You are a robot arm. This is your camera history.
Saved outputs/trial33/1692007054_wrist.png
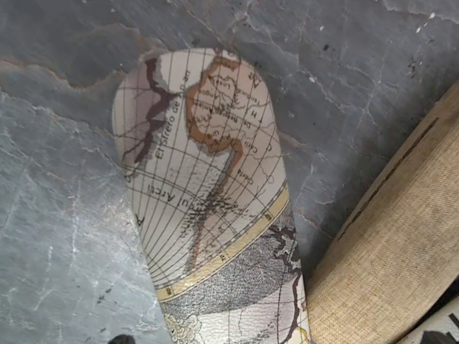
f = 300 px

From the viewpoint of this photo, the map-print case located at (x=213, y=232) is 4.8in away.
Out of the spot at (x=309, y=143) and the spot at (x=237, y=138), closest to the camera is the spot at (x=237, y=138).
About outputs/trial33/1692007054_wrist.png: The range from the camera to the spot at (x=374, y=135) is 6.1in.
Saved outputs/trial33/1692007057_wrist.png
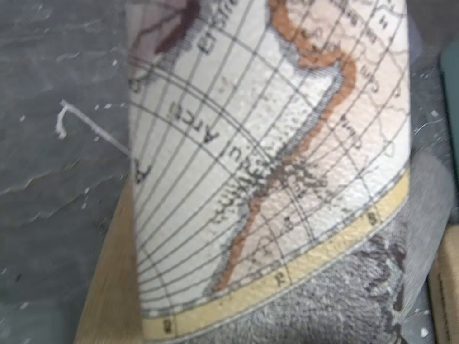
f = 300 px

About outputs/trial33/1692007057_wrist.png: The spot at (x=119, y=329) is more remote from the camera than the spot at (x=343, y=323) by 4.7in.
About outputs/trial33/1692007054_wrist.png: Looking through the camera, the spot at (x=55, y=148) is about 5.9in away.
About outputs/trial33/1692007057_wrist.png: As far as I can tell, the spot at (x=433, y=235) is 9.4in from the camera.
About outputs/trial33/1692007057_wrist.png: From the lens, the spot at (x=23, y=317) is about 7.7in away.
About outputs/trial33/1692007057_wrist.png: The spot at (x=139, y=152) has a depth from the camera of 2.6in.
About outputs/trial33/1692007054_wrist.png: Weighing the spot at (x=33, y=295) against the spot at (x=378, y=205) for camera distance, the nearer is the spot at (x=378, y=205).
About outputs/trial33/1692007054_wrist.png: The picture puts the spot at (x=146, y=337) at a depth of 6.6in.
